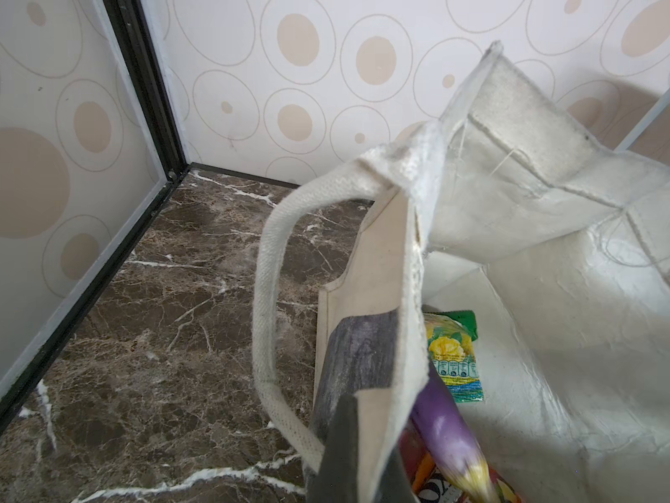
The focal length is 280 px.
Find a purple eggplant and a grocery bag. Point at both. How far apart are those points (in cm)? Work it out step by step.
Purple eggplant: at (452, 446), depth ≈ 19.0 cm
Grocery bag: at (531, 227), depth ≈ 20.5 cm
Gap across the image ≈ 15.2 cm
Depth gap = 20.5 - 19.0 = 1.5 cm
Distance = √(gap across the image² + depth gap²) = √(15.2² + 1.5²) = 15.3 cm
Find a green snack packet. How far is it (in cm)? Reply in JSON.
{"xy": [450, 327], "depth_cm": 27.5}
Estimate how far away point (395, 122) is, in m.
0.47
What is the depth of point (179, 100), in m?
0.46
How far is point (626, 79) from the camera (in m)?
0.41
